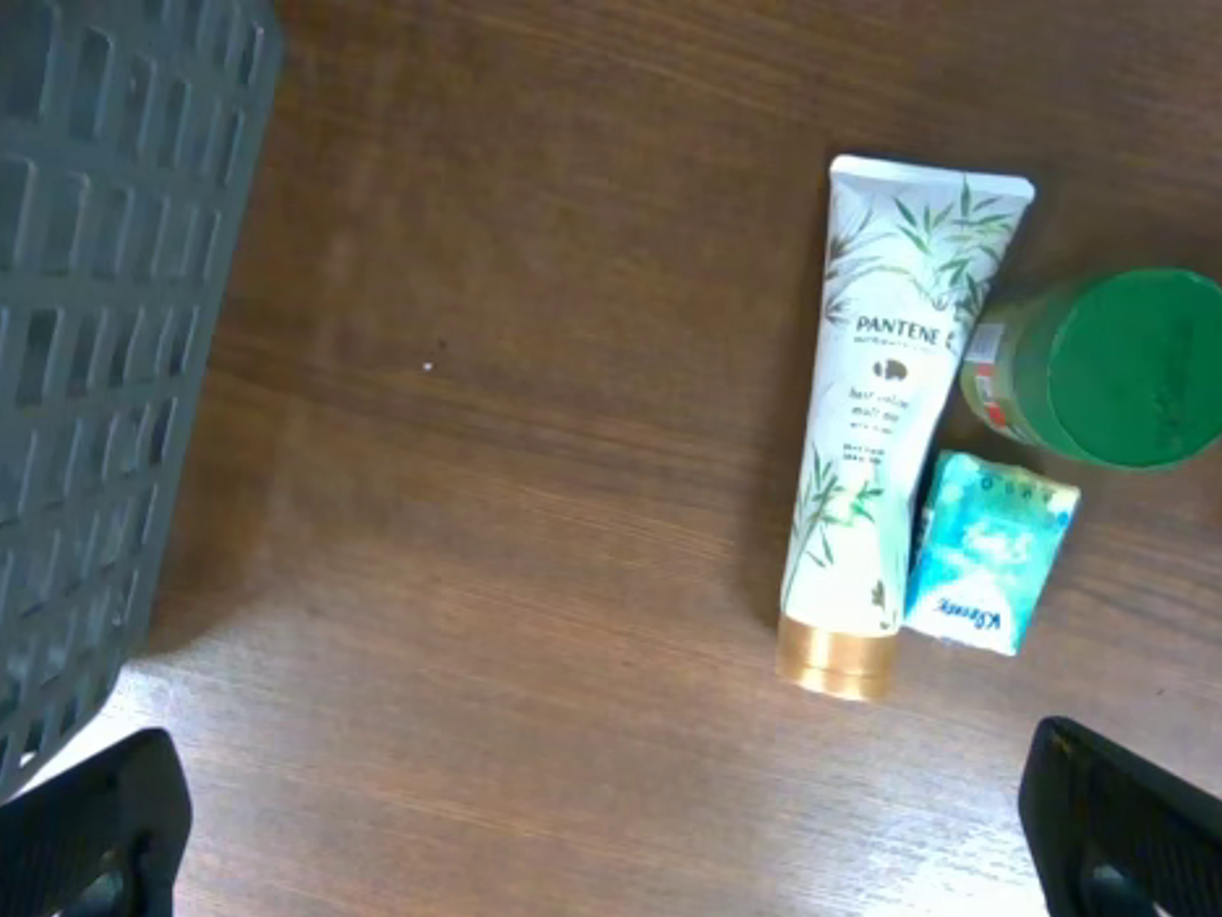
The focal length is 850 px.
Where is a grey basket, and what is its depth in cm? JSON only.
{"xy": [19, 134], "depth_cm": 19.5}
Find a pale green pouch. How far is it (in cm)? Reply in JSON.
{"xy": [1001, 510], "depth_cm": 33.5}
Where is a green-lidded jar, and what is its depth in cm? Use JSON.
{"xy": [1105, 364], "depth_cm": 27.3}
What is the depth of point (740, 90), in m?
0.34
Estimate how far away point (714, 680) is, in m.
0.38
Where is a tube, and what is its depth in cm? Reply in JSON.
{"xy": [925, 220], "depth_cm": 32.6}
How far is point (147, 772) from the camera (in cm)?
8.8
